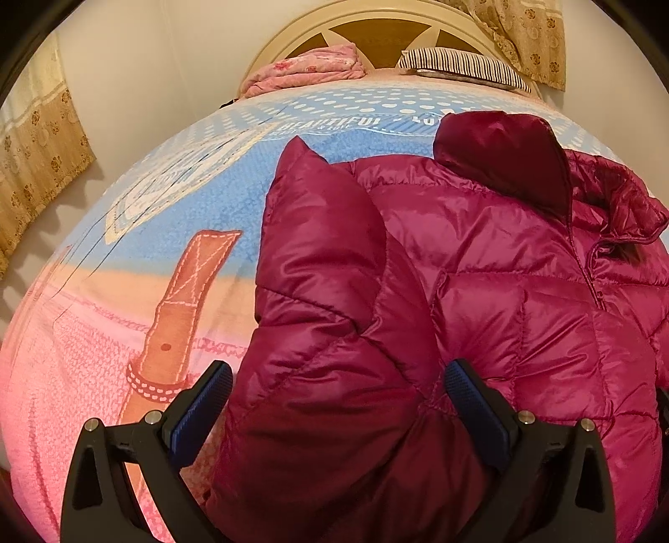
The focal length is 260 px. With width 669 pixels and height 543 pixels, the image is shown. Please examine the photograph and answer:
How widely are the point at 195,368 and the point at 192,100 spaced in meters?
2.208

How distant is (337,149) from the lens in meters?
0.259

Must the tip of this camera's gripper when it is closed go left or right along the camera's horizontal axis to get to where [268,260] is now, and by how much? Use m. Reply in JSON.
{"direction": "left", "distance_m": 0.022}

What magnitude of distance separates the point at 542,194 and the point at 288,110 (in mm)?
546

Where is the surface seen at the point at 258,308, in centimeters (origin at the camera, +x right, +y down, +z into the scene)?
(-2.5, 0.6, 7.9)

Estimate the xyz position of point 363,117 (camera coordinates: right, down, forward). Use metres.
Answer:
(0.042, -0.274, 0.348)

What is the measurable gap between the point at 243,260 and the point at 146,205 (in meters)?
0.258

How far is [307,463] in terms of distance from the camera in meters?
0.060

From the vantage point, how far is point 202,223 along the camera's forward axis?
20.5cm

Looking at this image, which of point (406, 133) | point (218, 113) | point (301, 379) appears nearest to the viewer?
point (301, 379)

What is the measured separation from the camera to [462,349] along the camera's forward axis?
9.6cm

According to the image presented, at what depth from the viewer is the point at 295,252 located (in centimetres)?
7.7

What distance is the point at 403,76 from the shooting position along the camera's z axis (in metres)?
0.816

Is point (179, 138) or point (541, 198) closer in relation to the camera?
point (541, 198)

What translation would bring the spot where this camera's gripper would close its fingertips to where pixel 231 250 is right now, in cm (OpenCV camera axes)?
(-7.6, -6.2, 4.4)

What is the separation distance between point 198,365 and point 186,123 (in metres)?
2.151

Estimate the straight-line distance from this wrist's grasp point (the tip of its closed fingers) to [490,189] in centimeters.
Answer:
14.3

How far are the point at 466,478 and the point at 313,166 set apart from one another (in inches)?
5.08

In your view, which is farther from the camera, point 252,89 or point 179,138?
point 252,89

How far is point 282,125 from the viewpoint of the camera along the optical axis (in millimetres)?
379

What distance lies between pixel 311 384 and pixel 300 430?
0.014m

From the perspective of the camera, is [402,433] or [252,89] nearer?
[402,433]

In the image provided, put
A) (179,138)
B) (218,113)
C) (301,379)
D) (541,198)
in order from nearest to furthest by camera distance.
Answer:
(301,379)
(541,198)
(179,138)
(218,113)

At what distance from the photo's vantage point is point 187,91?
4.233 ft

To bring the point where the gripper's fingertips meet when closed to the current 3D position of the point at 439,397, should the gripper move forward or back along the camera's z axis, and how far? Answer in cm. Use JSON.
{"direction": "back", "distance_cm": 4.1}

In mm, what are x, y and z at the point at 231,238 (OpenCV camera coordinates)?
(-81, -38, 183)

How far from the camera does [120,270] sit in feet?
0.629
